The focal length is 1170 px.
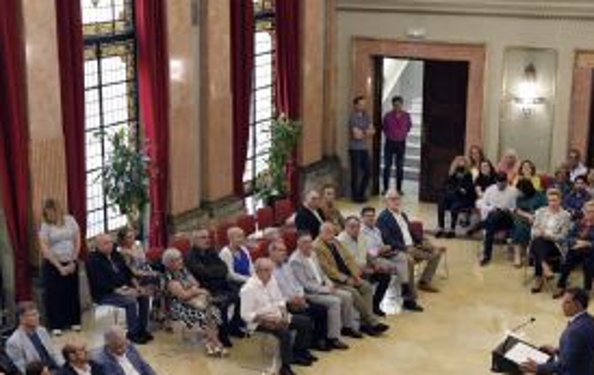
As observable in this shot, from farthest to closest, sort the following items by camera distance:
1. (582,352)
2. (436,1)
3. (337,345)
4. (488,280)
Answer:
(436,1)
(488,280)
(337,345)
(582,352)

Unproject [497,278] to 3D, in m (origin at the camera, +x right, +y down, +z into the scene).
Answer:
(2.31, 1.05, 13.57)

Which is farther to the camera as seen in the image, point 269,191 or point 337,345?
point 269,191

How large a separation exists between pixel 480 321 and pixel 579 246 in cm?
161

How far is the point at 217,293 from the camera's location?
37.7ft

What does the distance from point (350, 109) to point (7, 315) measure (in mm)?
7234

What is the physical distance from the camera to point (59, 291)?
11.4 m

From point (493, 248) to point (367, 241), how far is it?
2.93 m

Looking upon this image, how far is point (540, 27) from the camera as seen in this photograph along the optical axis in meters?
15.6

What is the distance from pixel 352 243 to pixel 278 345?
1.78 metres

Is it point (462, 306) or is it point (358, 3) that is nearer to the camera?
point (462, 306)

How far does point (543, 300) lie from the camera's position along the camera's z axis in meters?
12.9

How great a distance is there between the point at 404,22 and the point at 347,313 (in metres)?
6.17

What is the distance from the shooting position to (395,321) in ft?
39.6

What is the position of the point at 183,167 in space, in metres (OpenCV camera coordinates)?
(-1.34, -0.23, 13.79)

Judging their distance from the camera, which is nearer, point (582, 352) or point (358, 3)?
point (582, 352)

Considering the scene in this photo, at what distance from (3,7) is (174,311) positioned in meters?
3.26

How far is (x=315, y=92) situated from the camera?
54.4 feet

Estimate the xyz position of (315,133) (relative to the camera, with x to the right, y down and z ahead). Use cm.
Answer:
(26, -76, 1679)

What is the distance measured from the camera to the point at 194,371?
10620 millimetres

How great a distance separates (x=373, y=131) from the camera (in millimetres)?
17139

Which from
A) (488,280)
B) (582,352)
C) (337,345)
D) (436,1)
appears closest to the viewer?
(582,352)

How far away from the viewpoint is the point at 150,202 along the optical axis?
13.2 m
